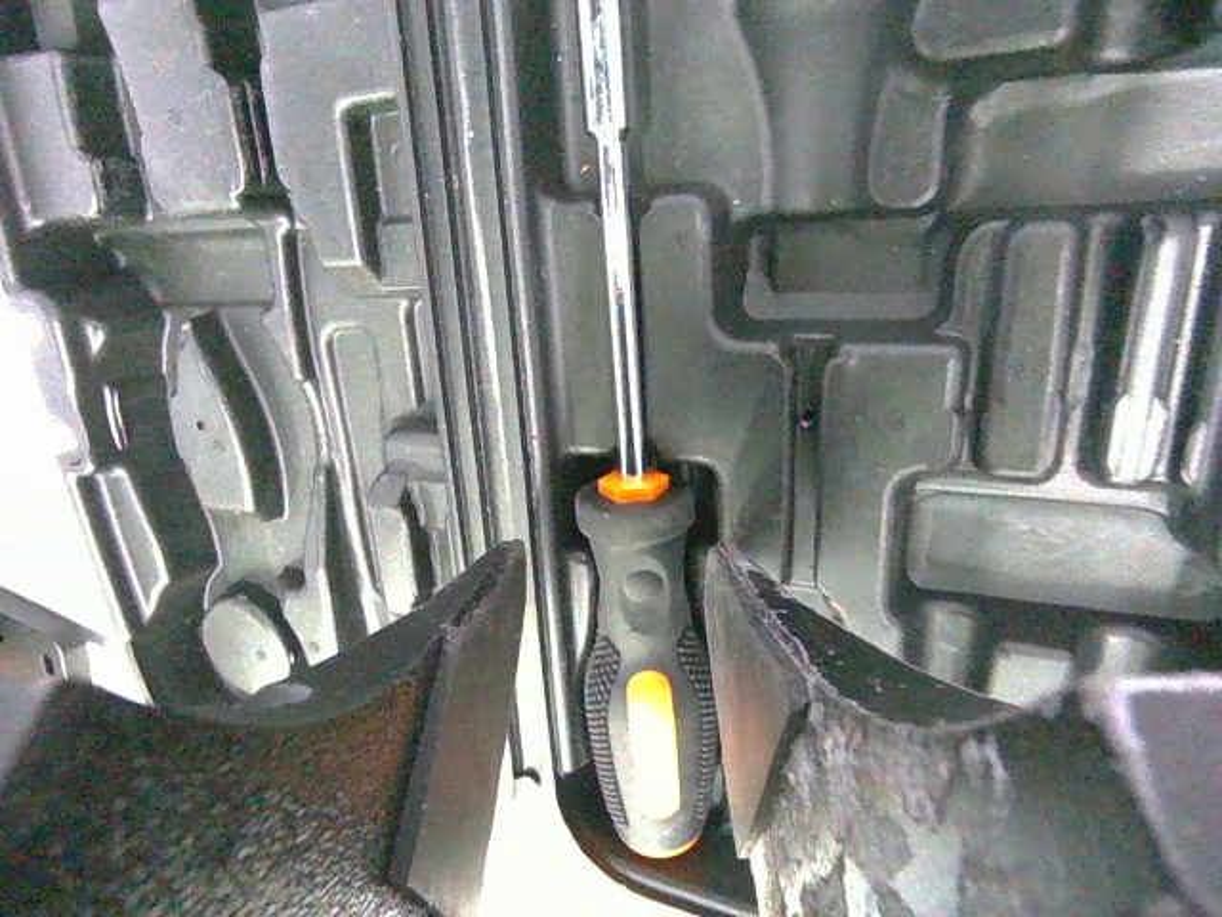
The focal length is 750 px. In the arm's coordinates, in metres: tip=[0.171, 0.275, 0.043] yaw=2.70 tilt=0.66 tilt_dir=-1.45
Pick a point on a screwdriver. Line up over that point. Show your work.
Screwdriver: at (652, 715)
Where the gripper would land: (614, 560)
Gap right in the picture ≈ 0.010 m
Gap up in the picture ≈ -0.032 m
Picture right, in the arm's axes = (cos(yaw), sin(yaw)) = (cos(2.70), sin(2.70)) = (-0.904, 0.427)
Picture up, in the arm's axes = (-sin(yaw), cos(yaw)) = (-0.427, -0.904)
Move = gap right × picture right + gap up × picture up = 0.010 × (-0.904, 0.427) + (-0.032) × (-0.427, -0.904) = (0.005, 0.033) m
Goal = tip + move = (0.171, 0.275) + (0.005, 0.033) = (0.176, 0.308) m
Distance to move = √(0.005² + 0.033²) = 0.033 m
Already lined up (within 0.02 m)? 0.033 ≥ 0.02, so no
